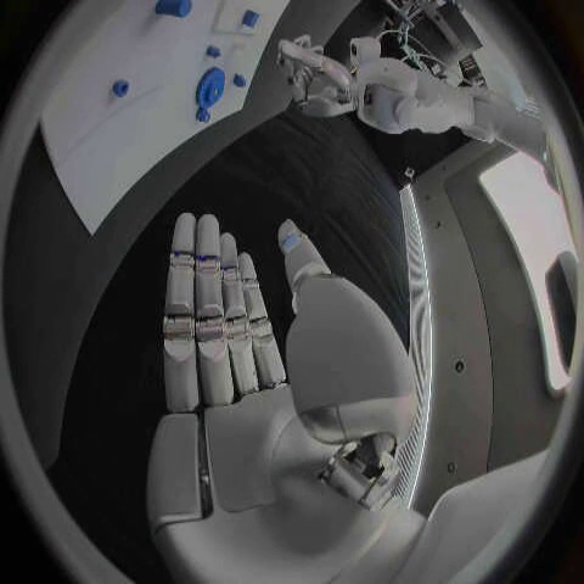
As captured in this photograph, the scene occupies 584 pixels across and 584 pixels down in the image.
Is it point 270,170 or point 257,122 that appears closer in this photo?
point 257,122

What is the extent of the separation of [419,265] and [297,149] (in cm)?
155.6

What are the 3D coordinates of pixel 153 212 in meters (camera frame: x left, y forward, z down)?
(0.268, 0.249, -0.128)

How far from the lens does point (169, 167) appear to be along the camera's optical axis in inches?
8.63

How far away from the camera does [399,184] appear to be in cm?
240.3

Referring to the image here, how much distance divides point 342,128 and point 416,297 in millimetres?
1892

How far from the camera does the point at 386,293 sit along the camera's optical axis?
1.102 m

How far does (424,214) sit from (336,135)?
1.453m

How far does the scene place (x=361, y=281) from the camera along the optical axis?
96.9 centimetres

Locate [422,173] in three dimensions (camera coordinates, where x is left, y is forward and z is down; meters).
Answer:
(-2.382, 2.006, -1.669)

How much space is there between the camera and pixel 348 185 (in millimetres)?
1229

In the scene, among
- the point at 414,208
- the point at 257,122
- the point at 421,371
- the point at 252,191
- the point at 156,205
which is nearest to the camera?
the point at 156,205

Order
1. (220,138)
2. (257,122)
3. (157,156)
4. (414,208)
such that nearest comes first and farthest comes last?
(157,156), (220,138), (257,122), (414,208)

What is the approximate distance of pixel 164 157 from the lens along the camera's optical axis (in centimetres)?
19.1

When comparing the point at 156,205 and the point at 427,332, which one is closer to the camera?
the point at 156,205

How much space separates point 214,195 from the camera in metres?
0.594

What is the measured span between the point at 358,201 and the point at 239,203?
1.054 m

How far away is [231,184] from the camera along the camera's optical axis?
65.1cm

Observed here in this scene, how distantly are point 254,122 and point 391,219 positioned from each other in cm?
176.3

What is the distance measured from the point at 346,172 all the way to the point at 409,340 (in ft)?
4.306

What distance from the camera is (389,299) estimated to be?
3.654ft

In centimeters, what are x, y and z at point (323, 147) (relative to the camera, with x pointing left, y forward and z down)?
(-31.0, 120.1, -100.4)
